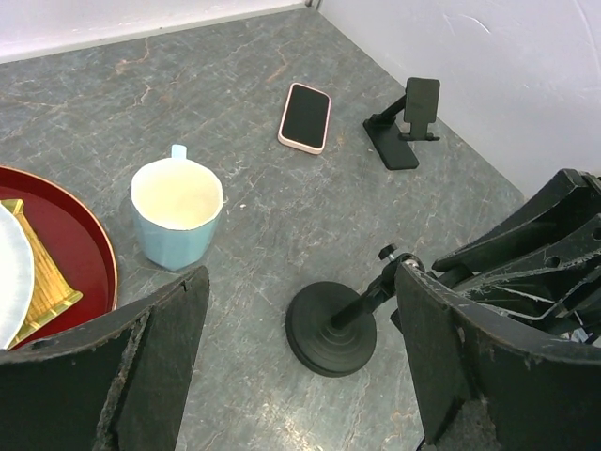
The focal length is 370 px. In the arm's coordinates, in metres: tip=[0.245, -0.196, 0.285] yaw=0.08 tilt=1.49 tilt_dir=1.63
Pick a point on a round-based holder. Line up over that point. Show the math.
Round-based holder: pixel (334, 352)
Where the gripper would land: (223, 397)
Gap right in the picture ~ 0.115 m
Gap up in the picture ~ 0.050 m
Picture right, in the arm's axes = (cos(yaw), sin(yaw)) = (cos(0.08), sin(0.08)) = (0.997, 0.080)
Picture up, in the arm's axes = (-sin(yaw), cos(yaw)) = (-0.080, 0.997)
Move = gap right * picture right + gap up * picture up = 0.115 * (0.997, 0.080) + 0.050 * (-0.080, 0.997) = (0.111, 0.059) m
Goal = tip + move = (0.245, -0.196) + (0.111, 0.059) = (0.356, -0.137) m
Distance to move = sqrt(0.111**2 + 0.059**2) = 0.126 m
Already lined up (within 0.02 m)? 0.126 >= 0.02, so no
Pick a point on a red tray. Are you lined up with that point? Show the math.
Red tray: pixel (71, 234)
Where the gripper would land: (223, 397)
Gap right in the picture ~ -0.184 m
Gap up in the picture ~ 0.149 m
Picture right, in the arm's axes = (cos(yaw), sin(yaw)) = (cos(0.08), sin(0.08)) = (0.997, 0.080)
Picture up, in the arm's axes = (-sin(yaw), cos(yaw)) = (-0.080, 0.997)
Move = gap right * picture right + gap up * picture up = -0.184 * (0.997, 0.080) + 0.149 * (-0.080, 0.997) = (-0.195, 0.134) m
Goal = tip + move = (0.245, -0.196) + (-0.195, 0.134) = (0.050, -0.062) m
Distance to move = sqrt((-0.195)**2 + 0.134**2) = 0.237 m
Lined up (within 0.02 m)? 0.237 >= 0.02, so no
